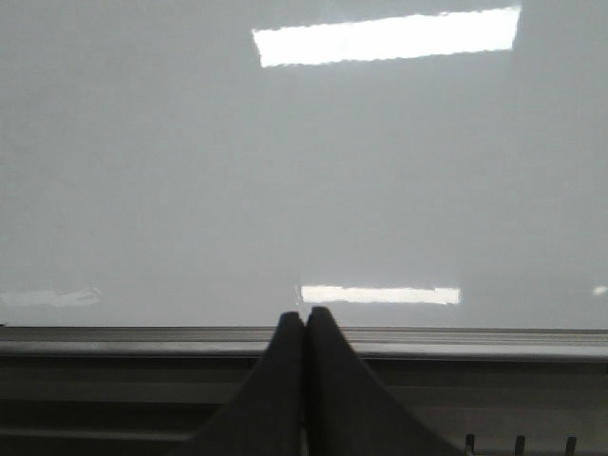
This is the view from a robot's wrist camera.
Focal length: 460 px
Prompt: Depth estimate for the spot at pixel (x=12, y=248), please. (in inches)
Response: 14.6

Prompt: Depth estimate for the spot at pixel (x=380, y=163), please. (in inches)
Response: 13.7

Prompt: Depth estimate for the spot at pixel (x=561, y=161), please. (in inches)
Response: 13.0

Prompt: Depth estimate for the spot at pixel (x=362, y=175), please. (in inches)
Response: 13.7

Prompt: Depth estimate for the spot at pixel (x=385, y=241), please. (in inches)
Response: 13.2

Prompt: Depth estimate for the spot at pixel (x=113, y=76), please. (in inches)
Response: 15.5

